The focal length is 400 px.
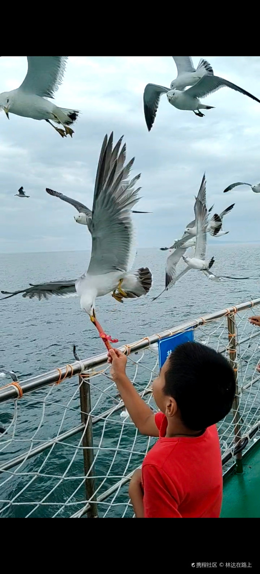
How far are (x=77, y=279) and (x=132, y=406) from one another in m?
1.19

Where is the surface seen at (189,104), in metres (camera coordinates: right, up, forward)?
(0.47, 1.43, 3.13)

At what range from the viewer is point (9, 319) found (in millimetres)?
16891

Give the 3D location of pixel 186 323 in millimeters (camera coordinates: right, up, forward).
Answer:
(190, -125, 1352)

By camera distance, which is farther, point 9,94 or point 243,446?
point 9,94

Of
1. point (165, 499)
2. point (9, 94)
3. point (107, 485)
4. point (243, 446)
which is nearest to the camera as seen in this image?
point (165, 499)

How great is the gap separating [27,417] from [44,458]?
1.67 metres

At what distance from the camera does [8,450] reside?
14.1ft

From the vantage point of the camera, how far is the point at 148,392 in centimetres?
137

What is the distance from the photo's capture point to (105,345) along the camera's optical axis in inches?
39.0

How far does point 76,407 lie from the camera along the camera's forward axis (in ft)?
15.9

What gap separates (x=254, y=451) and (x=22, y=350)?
10136mm

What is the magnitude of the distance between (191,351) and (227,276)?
328 cm

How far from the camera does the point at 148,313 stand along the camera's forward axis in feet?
49.5

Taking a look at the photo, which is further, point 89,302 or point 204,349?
point 89,302

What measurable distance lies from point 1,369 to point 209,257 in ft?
18.0

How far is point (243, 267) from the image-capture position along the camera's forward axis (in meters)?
26.4

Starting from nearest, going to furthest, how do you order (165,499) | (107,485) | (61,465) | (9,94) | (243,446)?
(165,499) < (243,446) < (9,94) < (107,485) < (61,465)

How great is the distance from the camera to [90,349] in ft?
31.3

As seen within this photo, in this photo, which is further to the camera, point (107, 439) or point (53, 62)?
point (107, 439)

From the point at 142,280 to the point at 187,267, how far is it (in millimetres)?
2487

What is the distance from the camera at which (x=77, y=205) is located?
2553 millimetres

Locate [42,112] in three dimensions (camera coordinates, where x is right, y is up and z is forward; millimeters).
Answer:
(-472, 945, 2164)
